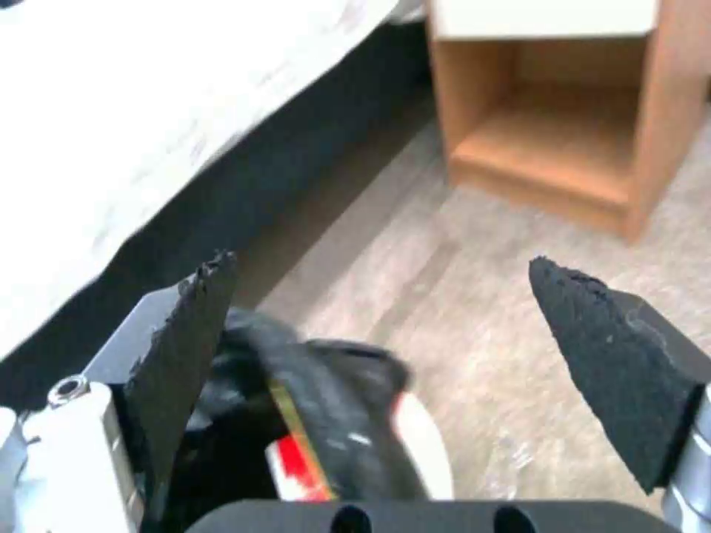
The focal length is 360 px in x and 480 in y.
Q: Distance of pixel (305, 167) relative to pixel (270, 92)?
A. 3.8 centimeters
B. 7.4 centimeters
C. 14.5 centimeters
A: C
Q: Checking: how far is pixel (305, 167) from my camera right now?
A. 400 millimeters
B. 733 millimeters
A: B
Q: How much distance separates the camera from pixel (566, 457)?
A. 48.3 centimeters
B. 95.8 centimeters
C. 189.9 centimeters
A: A
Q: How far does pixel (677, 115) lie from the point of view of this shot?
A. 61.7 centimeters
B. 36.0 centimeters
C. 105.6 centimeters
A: A
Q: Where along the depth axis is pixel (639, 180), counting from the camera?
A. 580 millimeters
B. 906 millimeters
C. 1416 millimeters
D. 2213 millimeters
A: A
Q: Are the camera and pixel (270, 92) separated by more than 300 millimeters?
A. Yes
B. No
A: A
